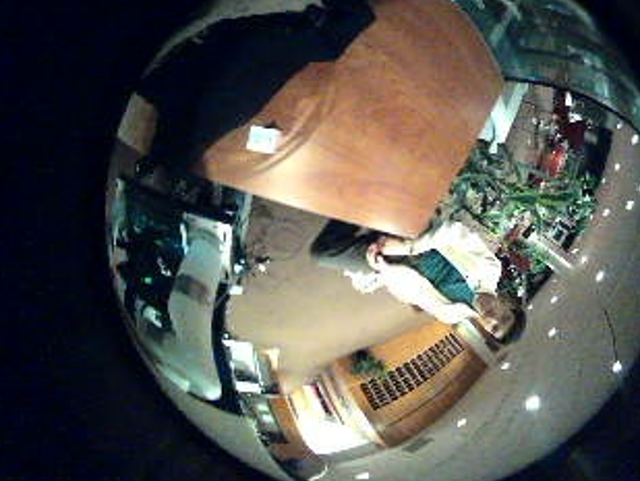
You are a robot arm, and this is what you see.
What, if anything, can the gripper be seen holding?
Nothing that can be seen
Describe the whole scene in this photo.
A round, tilted fisheye view shows an indoor room with a wooden surface and a small white item lying on it. A person in a light jacket over a dark green top is nearby, with leafy green plants and some red things behind them. Small bright lights dot the ceiling, and the corners of the picture are black.
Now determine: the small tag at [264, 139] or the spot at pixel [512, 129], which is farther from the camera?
The spot at pixel [512, 129].
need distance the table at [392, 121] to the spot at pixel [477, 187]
0.783 m.
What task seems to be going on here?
The task isn't clear, but it may involve the small white item on the wooden surface.
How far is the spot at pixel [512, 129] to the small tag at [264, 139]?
3.229 m.
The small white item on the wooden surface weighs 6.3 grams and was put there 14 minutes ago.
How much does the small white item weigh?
The small white item weighs 6.3 grams.
